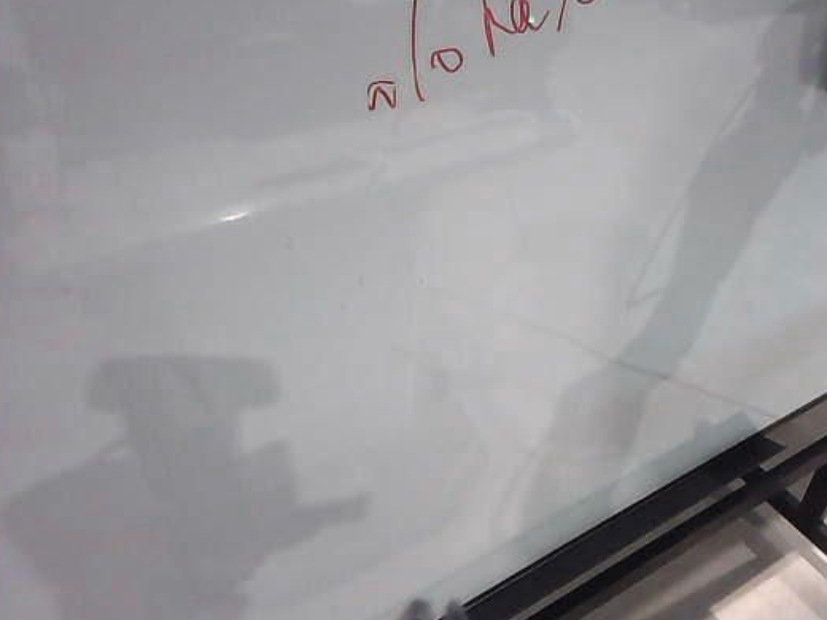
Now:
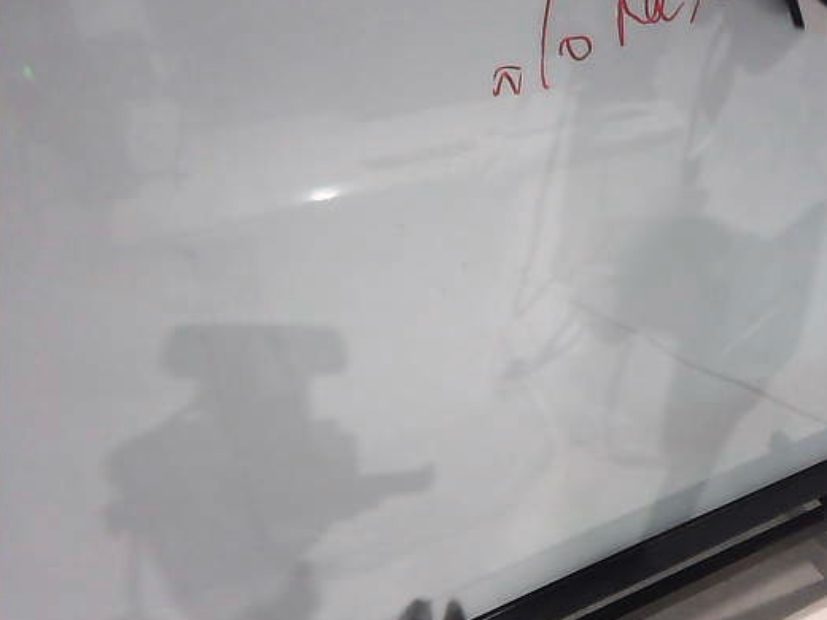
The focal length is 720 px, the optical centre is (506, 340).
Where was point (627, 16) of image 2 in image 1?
[494, 27]
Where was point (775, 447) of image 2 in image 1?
[698, 433]
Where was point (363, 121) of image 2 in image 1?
[235, 144]
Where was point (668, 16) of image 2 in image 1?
[535, 25]
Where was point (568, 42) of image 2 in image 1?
[439, 54]
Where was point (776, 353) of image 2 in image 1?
[682, 343]
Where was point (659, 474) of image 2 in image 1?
[582, 471]
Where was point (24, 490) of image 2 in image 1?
out of view
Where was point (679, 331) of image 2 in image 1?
[585, 330]
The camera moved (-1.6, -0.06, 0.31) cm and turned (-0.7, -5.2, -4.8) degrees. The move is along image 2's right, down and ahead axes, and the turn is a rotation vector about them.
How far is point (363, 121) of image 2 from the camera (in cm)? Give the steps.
Match in image 1: (235, 144)
Lens distortion: small
Corrected for the turn = (235, 144) rotated by (0.7, 5.2, 4.8) degrees = (324, 121)
Shift in x = 324 - 363 = -39 px
Pixels from centre = 324 - 506 = -182 px
Depth = (focal length · move right - pixels from centre · move ahead) / shift = (720 · (-1.6) - (-182) · 0.31) / (-39) = (-1152 - (-56.42)) / (-39) = -1095.58 / (-39) = 28.1 cm
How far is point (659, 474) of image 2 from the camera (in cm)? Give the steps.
Match in image 1: (582, 471)
Lens distortion: small
Corrected for the turn = (582, 471) rotated by (0.7, 5.2, 4.8) degrees = (638, 472)
Shift in x = 638 - 659 = -21 px
Pixels from centre = 638 - 506 = 132 px
Depth = (focal length · move right - pixels from centre · move ahead) / shift = (720 · (-1.6) - 132 · 0.31) / (-21) = (-1152 - 40.92) / (-21) = -1192.92 / (-21) = 56.8 cm
